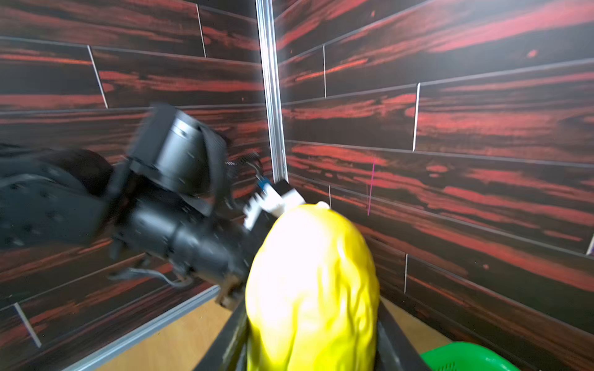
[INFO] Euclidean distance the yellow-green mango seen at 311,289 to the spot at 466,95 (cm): 39.7
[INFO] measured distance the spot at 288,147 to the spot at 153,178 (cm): 57.0
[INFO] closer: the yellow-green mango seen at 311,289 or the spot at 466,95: yellow-green mango seen at 311,289
